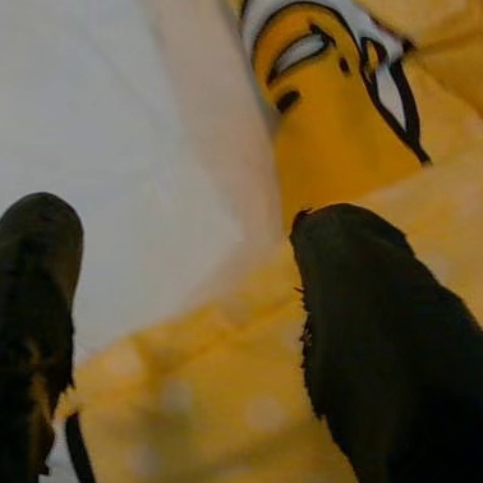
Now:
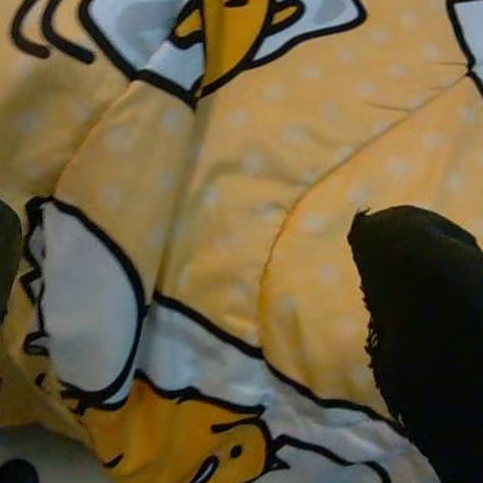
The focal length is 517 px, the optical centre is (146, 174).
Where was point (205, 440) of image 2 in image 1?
out of view
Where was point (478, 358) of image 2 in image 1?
on the gripper
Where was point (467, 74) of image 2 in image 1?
out of view
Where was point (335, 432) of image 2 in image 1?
out of view
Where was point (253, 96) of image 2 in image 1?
hidden
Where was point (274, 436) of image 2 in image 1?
out of view
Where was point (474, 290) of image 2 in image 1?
on the gripper
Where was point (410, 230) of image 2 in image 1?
on the gripper
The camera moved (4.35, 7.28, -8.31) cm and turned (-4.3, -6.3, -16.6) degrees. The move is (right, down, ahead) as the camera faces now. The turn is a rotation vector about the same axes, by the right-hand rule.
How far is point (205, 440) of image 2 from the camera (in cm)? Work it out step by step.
In image 1: out of view, so can't triangulate
Depth by eye ~ 28.6 cm
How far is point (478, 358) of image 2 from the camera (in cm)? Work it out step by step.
In image 1: it moves with the camera, so can't triangulate
Depth by eye ~ 6.7 cm
